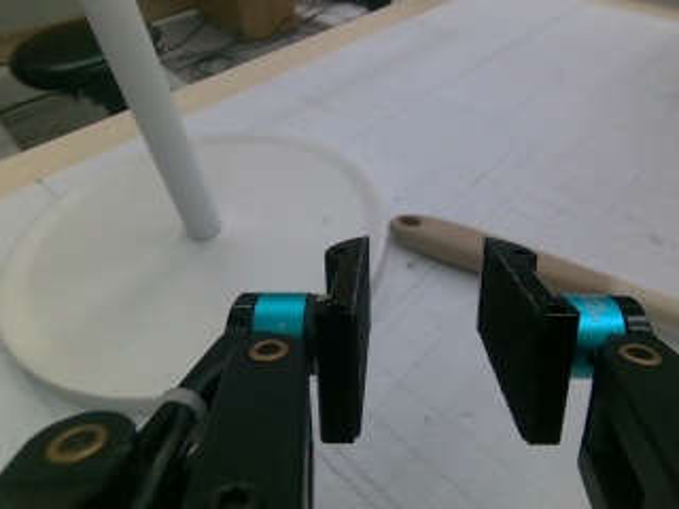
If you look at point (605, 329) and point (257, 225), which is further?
point (257, 225)

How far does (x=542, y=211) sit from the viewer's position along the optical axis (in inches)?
10.98

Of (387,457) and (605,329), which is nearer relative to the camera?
(605,329)

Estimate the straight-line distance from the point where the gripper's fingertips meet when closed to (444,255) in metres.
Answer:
0.142

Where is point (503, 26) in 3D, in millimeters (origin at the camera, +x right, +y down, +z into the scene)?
(183, -254, 495)

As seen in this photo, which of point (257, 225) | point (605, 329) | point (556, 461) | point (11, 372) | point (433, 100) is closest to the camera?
point (605, 329)

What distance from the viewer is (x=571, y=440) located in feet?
0.589

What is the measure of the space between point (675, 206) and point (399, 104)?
0.217 m

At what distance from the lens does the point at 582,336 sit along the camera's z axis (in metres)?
0.075

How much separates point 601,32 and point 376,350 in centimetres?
46.5

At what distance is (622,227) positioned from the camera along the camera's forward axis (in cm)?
26.3

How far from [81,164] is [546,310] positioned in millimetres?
359

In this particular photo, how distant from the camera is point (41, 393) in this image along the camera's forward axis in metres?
0.215

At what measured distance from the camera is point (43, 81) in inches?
39.23

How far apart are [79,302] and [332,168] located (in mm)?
162

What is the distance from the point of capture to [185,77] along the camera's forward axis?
75.31 inches

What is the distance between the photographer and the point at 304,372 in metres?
0.066

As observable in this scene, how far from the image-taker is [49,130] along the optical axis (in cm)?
168.5

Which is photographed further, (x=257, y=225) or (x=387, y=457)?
(x=257, y=225)

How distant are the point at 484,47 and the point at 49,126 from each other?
5.656 ft

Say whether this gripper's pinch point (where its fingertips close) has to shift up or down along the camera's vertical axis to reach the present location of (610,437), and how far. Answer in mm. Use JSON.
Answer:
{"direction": "down", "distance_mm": 20}

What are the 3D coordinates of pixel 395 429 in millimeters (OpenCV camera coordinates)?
(24, 73, 190)

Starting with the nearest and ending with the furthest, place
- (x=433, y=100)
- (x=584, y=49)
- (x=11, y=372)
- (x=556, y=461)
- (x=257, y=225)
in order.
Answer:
(x=556, y=461)
(x=11, y=372)
(x=257, y=225)
(x=433, y=100)
(x=584, y=49)

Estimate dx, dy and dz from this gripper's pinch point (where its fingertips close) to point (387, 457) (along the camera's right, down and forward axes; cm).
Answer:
(-0.1, 7.4, 7.1)

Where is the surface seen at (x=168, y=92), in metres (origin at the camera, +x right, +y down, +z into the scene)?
(-0.075, -0.072, 0.213)

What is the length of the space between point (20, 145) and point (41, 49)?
73.5cm

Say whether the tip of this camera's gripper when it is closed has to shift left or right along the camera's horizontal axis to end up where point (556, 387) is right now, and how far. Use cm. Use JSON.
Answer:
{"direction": "right", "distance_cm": 1.7}
